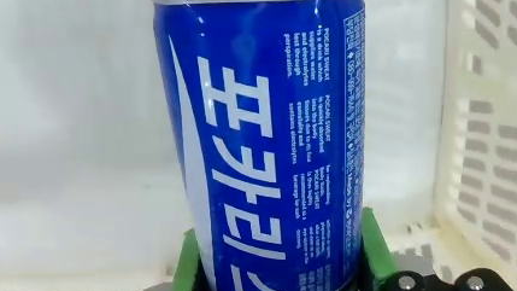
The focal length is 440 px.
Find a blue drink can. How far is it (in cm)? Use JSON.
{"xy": [262, 41], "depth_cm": 8.3}
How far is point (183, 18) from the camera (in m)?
0.084
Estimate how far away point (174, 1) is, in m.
0.084
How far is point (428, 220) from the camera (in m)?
0.284
